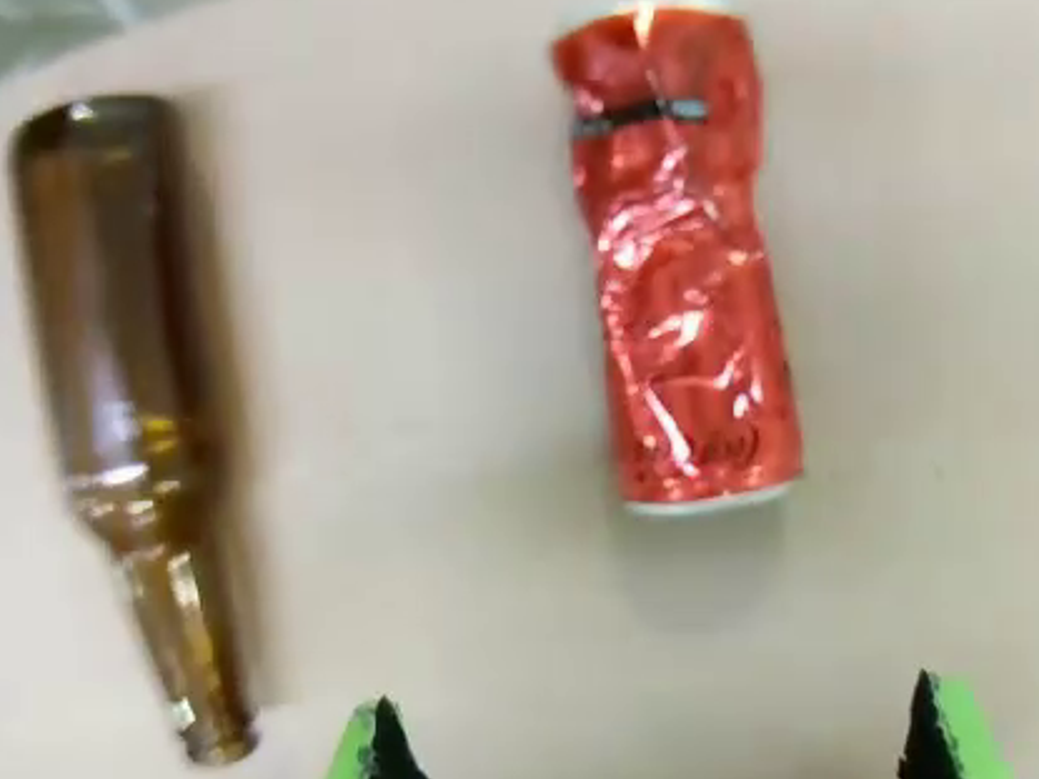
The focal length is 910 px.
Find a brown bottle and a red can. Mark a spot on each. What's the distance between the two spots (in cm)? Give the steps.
Brown bottle: pixel (91, 161), depth ~ 20.1 cm
Red can: pixel (659, 73), depth ~ 19.9 cm
Gap in the image plane ~ 15.2 cm
Depth gap = 20.1 - 19.9 = 0.2 cm
Distance = sqrt(gap in the image plane**2 + depth gap**2) = sqrt(15.2**2 + 0.2**2) = 15.2 cm
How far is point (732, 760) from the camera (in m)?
0.29
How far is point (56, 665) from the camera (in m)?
0.26
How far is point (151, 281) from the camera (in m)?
0.22
